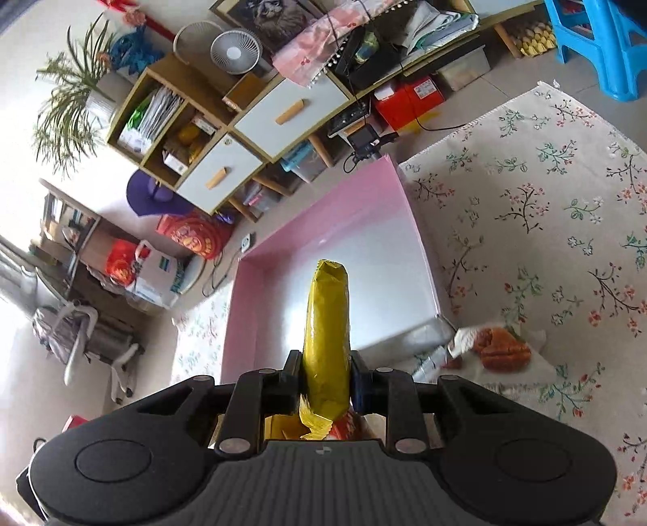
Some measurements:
Say how far the point at 499,90 is from the point at 273,48. Measure in centimetres.
About 83.5cm

Checking: how far is the point at 274,345 from my camera right now? Measure in centimetres.
About 35.2cm

What's the straight distance from the point at 274,345 over to the point at 432,393? Measure in centimetres.
About 28.6cm

Along the viewing direction, how far away is the point at 408,47? Measure in centimetres.
About 70.8cm

Looking from the camera, how much further away is the point at 499,90 than the point at 432,393? Measure in centimetres.
About 62.3cm

